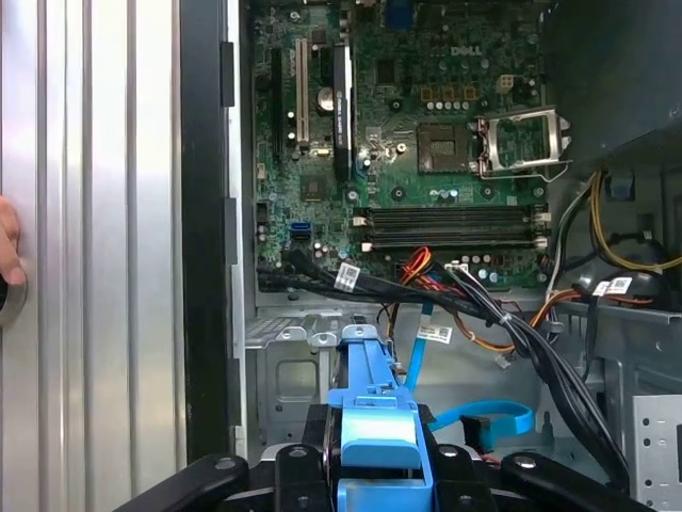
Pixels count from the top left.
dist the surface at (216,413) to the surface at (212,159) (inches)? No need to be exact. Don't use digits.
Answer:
Five inches
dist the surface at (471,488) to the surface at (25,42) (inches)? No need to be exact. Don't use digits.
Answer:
Nineteen inches
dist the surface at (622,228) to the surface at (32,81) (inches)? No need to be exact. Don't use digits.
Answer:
Twenty-one inches
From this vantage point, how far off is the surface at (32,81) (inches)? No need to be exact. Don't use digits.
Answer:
Fifteen inches
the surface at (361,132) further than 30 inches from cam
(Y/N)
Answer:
N
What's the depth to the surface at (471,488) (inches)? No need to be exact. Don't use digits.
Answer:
Four inches
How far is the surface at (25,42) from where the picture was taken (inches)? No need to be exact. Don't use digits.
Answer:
Fifteen inches
